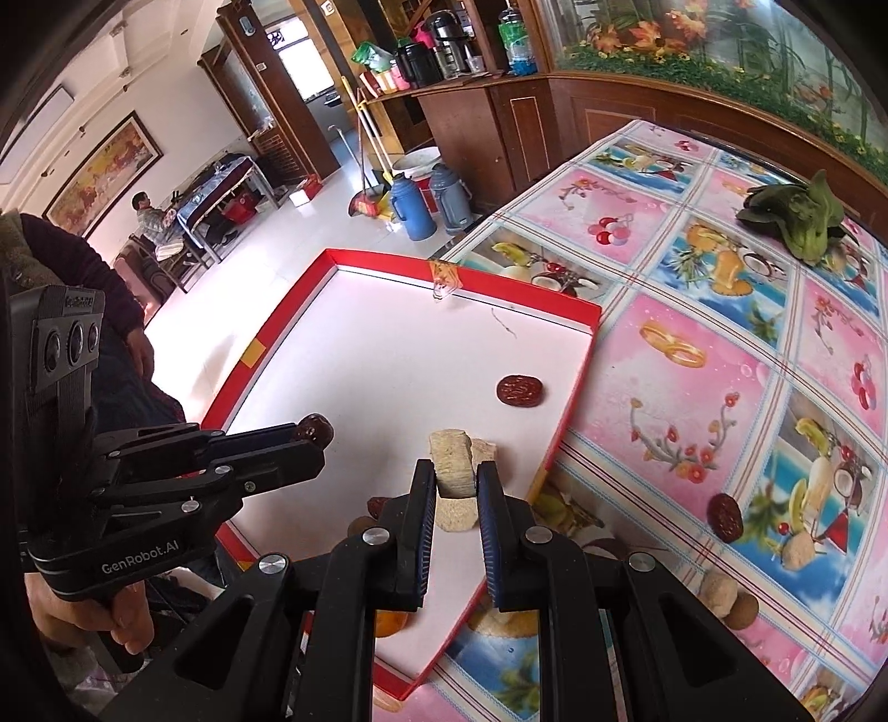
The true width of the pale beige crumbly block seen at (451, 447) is 1.3 cm.
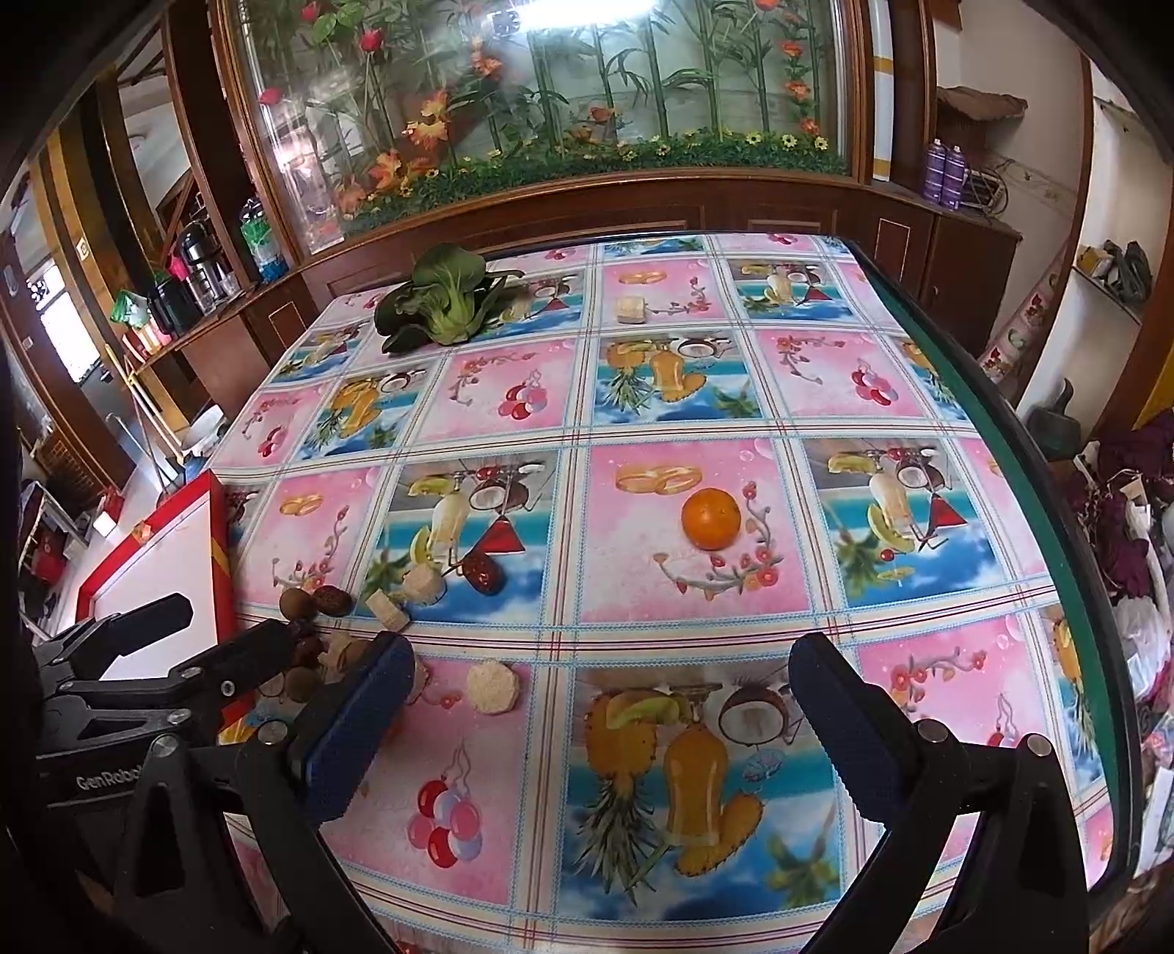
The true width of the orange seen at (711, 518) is 3.5 cm.
